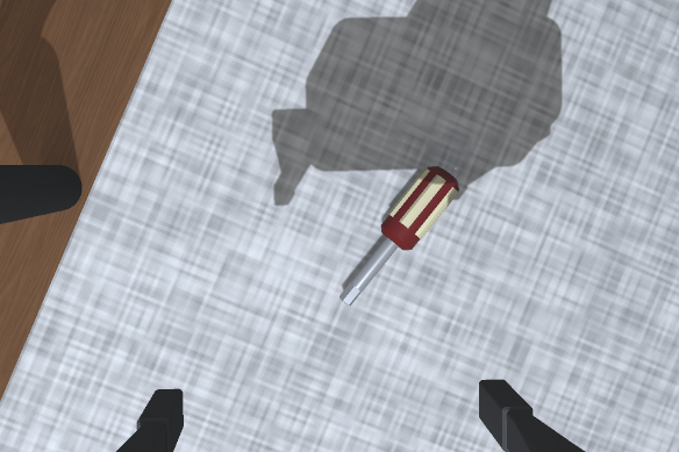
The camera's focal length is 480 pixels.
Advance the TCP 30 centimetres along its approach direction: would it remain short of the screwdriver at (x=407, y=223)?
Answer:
no
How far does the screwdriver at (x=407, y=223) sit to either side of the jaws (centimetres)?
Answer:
4.8 centimetres right
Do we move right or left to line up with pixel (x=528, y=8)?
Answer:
right
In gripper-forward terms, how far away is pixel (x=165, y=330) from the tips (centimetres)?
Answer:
13.5 centimetres
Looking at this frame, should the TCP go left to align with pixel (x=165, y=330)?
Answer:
yes
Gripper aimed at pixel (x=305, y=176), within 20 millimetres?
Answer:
no
